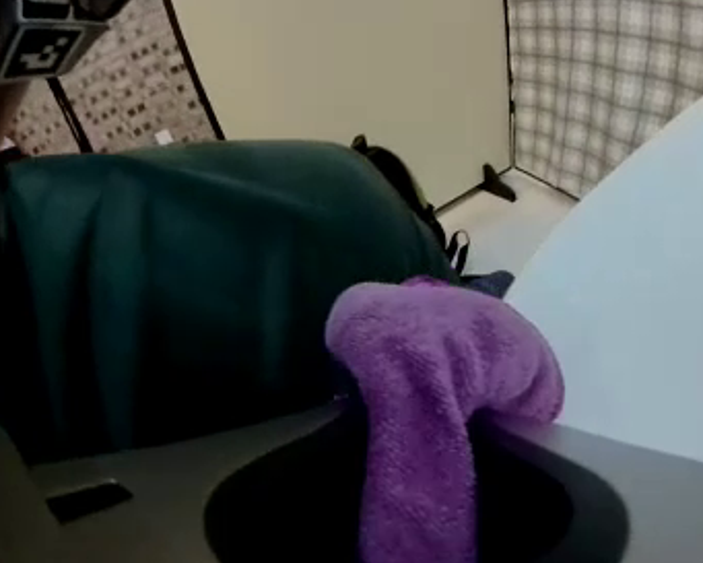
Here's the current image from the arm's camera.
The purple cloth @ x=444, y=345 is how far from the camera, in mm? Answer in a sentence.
I'd say 91 millimetres.
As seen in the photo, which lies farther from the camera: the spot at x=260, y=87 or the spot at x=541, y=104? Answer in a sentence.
The spot at x=541, y=104 is more distant.
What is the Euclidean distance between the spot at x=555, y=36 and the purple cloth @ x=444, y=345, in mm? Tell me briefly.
Around 939 millimetres, point to point.
